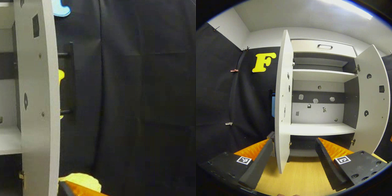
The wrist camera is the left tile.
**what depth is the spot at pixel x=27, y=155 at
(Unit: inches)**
17.0 in.

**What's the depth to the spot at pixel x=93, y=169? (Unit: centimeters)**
122.6 cm.

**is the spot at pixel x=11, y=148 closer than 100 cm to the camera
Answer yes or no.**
Yes.

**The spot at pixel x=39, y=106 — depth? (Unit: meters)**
0.319 m.

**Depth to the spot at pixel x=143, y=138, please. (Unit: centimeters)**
105.0 cm.

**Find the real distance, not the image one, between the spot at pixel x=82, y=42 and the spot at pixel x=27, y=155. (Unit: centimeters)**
83.1 cm.

